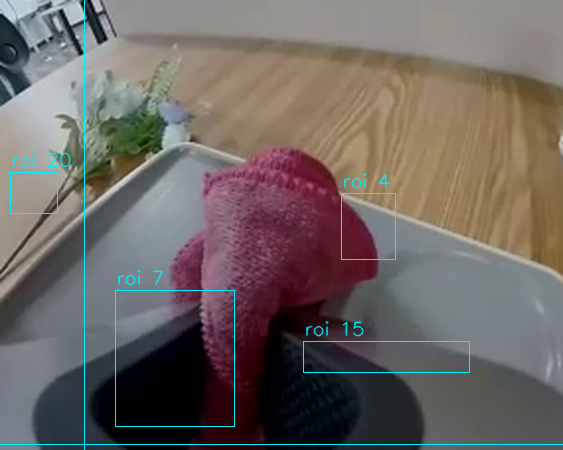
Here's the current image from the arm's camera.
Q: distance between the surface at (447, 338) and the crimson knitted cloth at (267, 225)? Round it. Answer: approximately 9 cm
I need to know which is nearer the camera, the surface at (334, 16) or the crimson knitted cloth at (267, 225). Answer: the crimson knitted cloth at (267, 225)
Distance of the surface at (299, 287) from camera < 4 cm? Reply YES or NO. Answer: NO
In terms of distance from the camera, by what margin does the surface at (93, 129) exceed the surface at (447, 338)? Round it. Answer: approximately 17 cm
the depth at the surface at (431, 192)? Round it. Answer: approximately 27 cm
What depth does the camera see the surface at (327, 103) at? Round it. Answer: approximately 36 cm
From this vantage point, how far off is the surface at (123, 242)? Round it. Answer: approximately 17 cm
